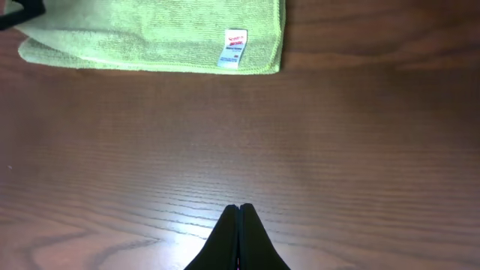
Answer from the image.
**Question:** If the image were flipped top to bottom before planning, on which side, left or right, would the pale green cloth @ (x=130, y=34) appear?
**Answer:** left

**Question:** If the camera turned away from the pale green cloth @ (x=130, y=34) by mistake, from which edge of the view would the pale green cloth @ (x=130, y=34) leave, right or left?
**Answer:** left

